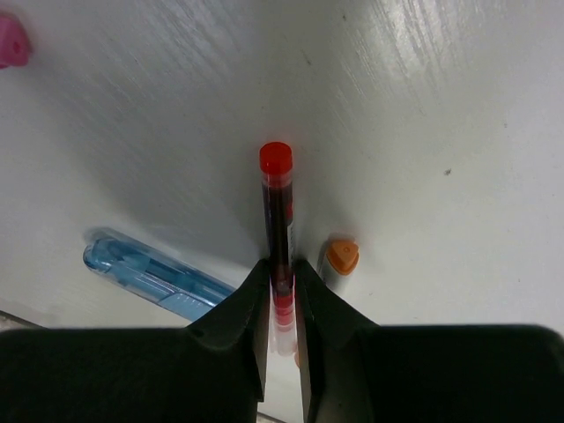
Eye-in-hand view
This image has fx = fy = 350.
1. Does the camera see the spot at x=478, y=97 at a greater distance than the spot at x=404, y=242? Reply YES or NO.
NO
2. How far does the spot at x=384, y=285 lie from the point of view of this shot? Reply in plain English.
Maybe 158 millimeters.
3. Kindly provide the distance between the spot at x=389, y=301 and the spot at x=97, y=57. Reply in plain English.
Somewhere around 151 millimeters.
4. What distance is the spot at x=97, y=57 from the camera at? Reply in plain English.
Maybe 84 millimeters.
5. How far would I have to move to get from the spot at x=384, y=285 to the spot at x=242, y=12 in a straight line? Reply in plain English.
They're about 125 millimeters apart.
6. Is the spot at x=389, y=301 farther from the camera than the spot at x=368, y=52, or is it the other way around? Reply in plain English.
The spot at x=389, y=301 lies farther out.
